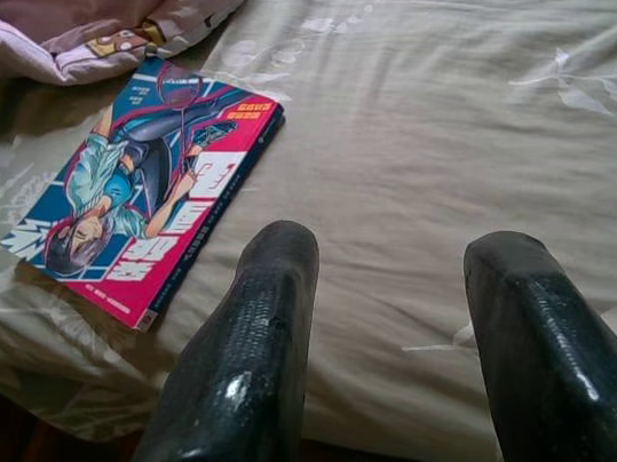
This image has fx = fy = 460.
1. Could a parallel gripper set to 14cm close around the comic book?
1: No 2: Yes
1
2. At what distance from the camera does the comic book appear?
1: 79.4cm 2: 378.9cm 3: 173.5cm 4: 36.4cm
4
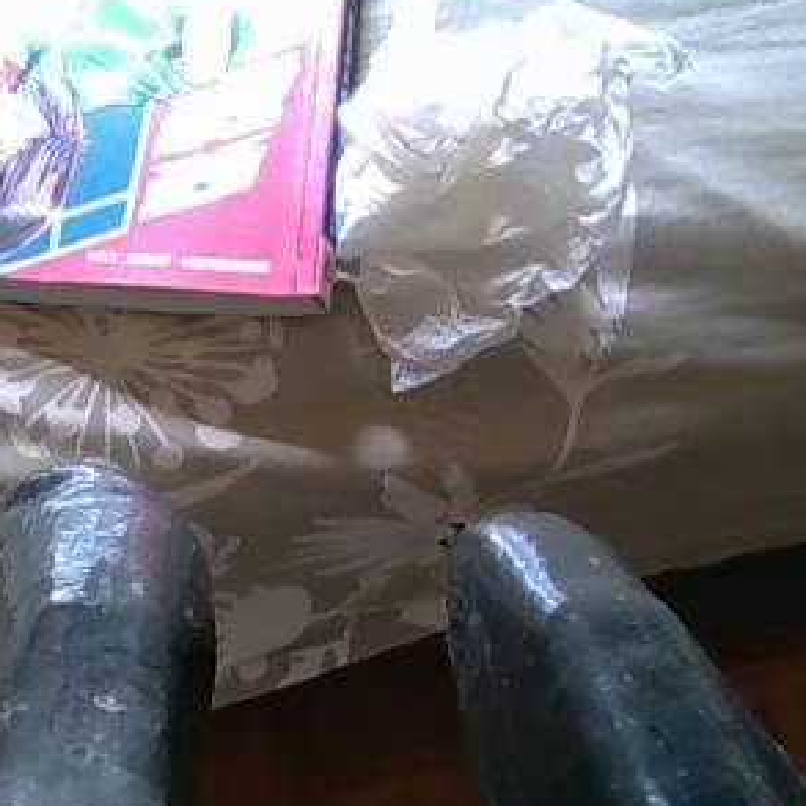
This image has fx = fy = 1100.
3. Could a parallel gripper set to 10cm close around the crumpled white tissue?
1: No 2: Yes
2
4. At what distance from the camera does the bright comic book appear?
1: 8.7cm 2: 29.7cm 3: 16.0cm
2
